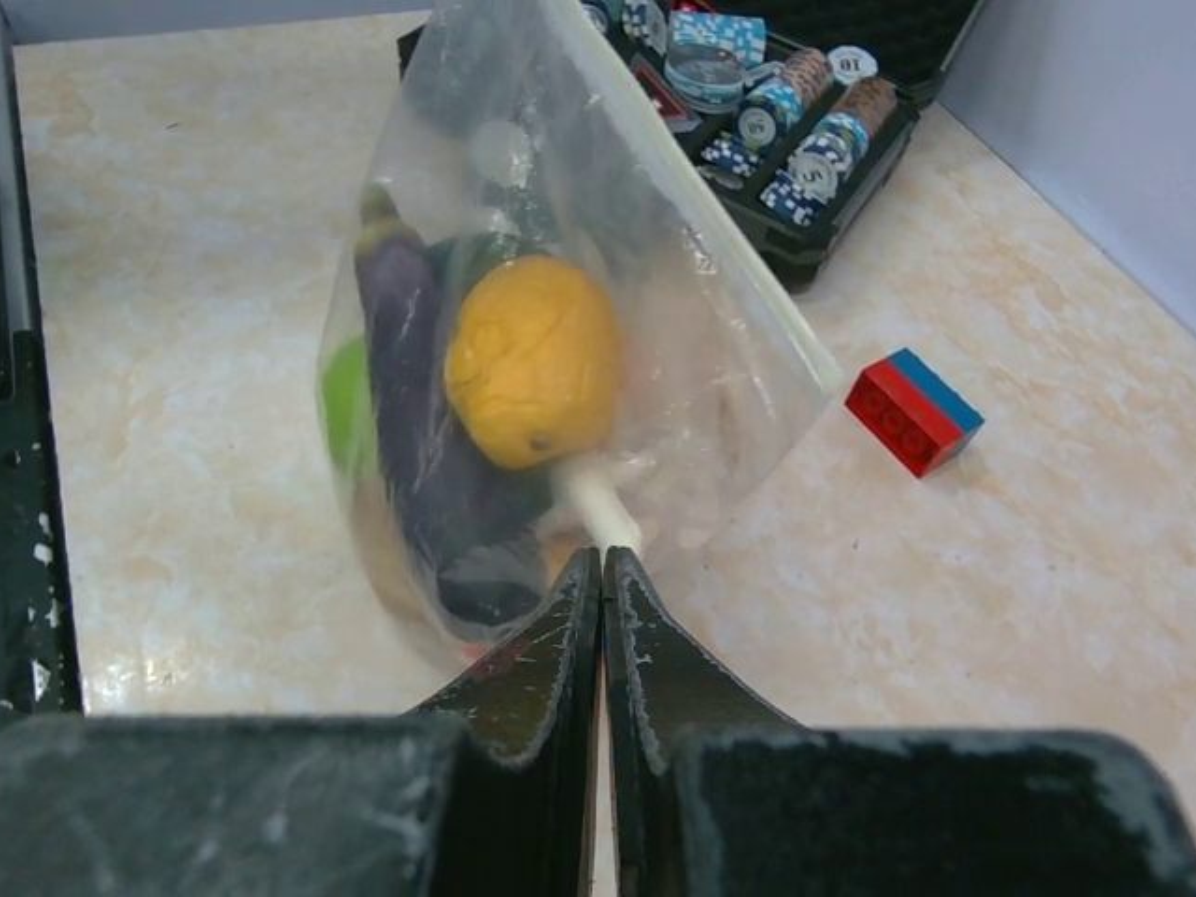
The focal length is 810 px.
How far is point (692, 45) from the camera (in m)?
0.579
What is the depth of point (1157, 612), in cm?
43.1
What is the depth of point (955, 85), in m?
0.737
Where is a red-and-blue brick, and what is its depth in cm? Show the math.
Pixel: (903, 402)
Edge pixels: (868, 366), (955, 453)
Size in the image = sqrt((955 - 868)**2 + (453 - 366)**2) = 123 px
Physical size ~ 6.8 cm
Distance from the camera = focal length * physical size / size in the image = 810 * 6.8 / 123 = 44.8 cm
